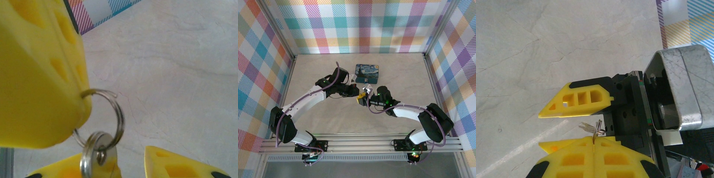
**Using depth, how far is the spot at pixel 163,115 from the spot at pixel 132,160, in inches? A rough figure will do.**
3in

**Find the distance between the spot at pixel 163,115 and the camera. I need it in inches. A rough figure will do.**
10in

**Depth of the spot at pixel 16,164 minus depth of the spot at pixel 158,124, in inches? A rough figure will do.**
2in

